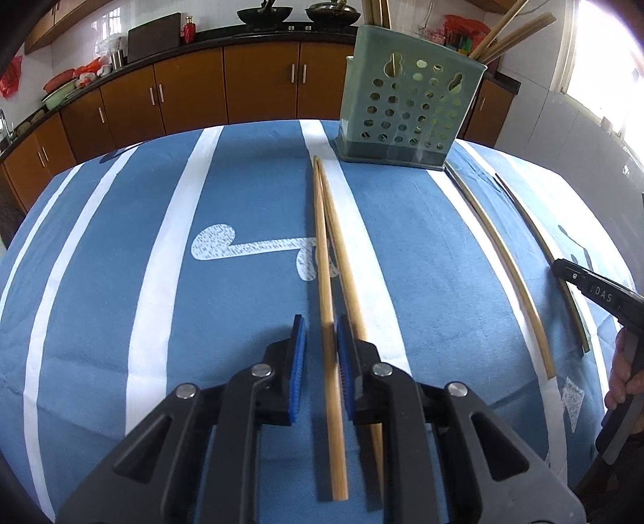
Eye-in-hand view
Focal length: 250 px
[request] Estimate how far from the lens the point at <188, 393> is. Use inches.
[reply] 2.5 inches
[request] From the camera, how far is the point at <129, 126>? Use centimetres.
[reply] 90.9 centimetres
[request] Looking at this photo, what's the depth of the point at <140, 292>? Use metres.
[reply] 0.129 metres
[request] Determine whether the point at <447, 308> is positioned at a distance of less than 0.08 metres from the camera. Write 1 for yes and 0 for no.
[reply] 0
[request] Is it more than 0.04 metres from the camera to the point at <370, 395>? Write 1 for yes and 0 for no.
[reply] 1
